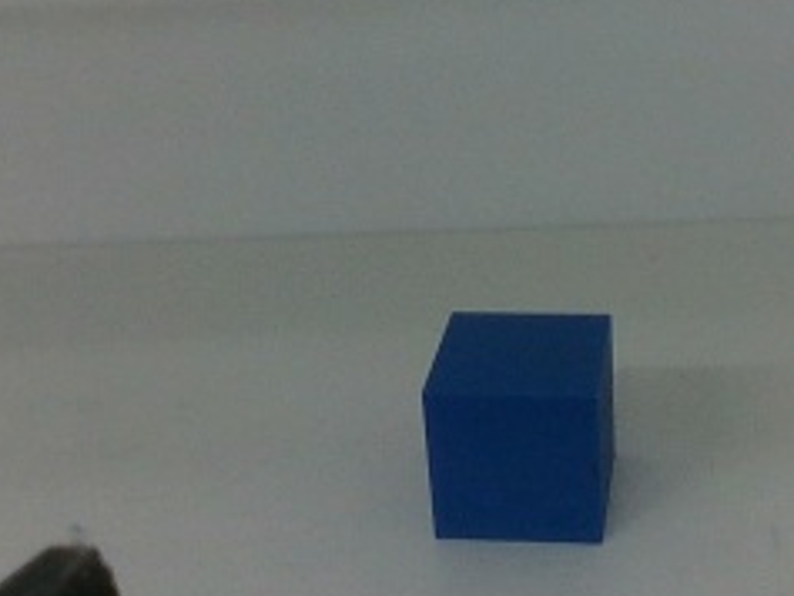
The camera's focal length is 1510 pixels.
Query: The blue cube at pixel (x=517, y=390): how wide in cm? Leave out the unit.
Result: 5.2
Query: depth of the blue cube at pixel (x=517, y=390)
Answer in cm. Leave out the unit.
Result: 42.3
